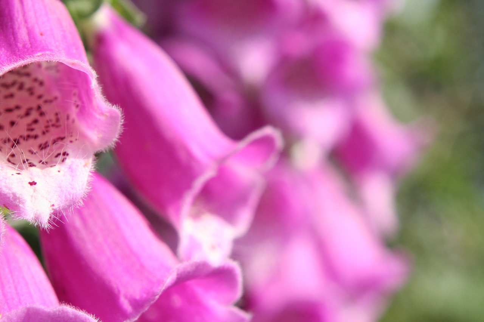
What gripper opening do I need for the flower tube at (179, 144), in mm? No need to be exact. Just the number.
25
Teleop here, how wide is the blurred pink flower at (379, 158) so I can set the jaws, in mm? No need to be exact. Just the number.
22
What would a ruler say the flower tube at (179, 144) is, lengthwise, in mm? No need to be exact. Just the number.
44
